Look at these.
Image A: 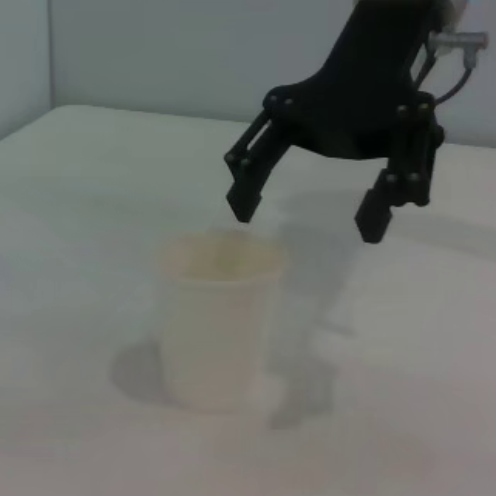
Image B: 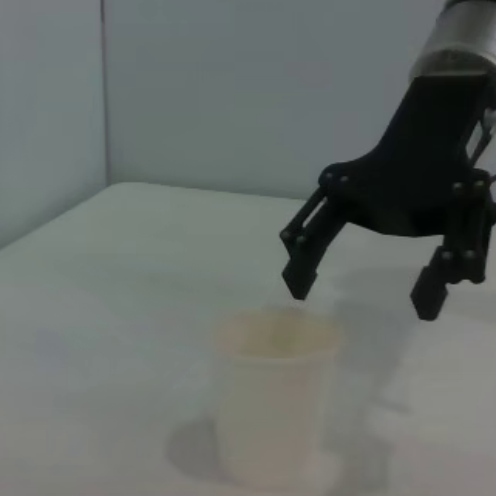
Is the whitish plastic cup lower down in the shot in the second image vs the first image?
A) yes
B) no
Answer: A
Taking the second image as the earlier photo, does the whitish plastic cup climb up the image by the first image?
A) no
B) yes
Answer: B
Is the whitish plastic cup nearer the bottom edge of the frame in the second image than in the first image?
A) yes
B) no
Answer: A
